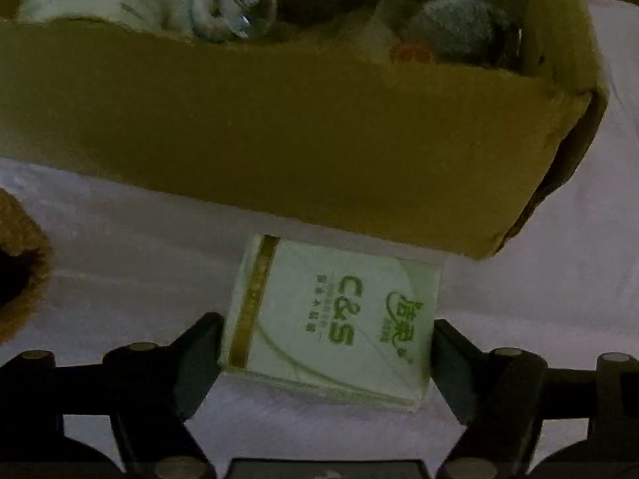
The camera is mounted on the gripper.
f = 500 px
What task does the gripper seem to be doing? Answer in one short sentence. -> It seems to be picking up or putting down a small packet near a cardboard box.
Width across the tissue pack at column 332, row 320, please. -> 53 mm
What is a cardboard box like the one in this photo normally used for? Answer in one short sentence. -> It is normally used for storing or carrying things.
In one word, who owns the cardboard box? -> Unknown
